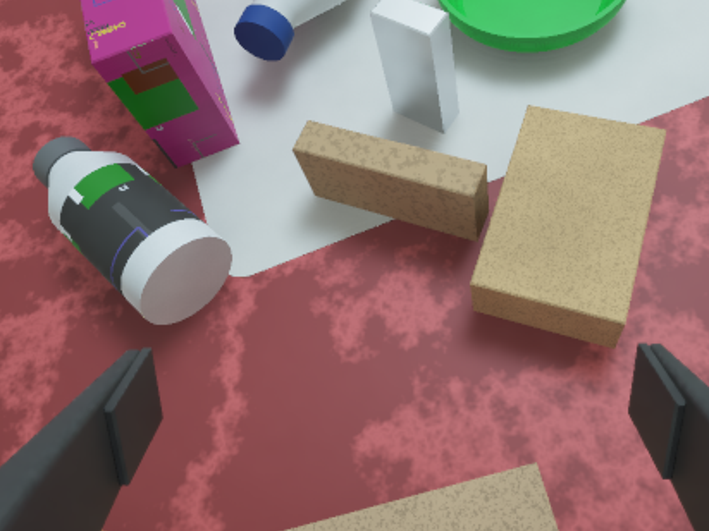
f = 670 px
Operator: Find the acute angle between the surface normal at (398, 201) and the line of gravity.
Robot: 90 deg
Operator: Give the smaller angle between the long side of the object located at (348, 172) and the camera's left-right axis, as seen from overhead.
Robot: 24 deg
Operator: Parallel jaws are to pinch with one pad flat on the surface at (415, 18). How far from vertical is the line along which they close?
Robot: 1 deg
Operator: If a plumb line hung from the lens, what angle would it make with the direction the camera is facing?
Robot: 28 deg
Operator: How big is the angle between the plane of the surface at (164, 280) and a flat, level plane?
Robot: 90 deg
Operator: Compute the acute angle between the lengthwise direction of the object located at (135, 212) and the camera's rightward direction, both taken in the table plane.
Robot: 44 deg
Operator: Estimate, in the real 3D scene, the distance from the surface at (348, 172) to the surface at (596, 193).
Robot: 113 millimeters
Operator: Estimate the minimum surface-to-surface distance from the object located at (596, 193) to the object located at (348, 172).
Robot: 7 millimeters
